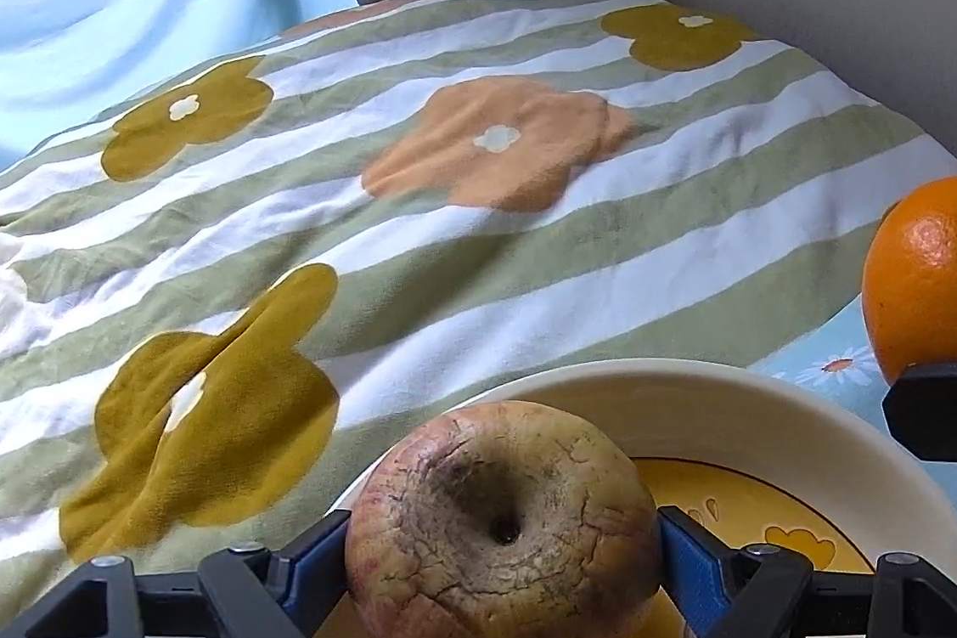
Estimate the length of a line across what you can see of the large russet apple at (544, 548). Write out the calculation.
True size ~ 6.5 cm
Opposite edges: (346, 548), (660, 548)
Size in pixels = 660 - 346 = 314 px
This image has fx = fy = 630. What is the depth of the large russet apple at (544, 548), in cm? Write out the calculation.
Depth = focal length * true size / size in pixels = 630 * 6.5 / 314 = 13.0 cm
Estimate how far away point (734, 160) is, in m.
0.580
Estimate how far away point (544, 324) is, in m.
0.485
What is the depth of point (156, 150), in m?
0.708
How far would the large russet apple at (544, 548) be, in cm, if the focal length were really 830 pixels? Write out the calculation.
Depth = focal length * true size / size in pixels = 830 * 6.5 / 314 = 17.2 cm
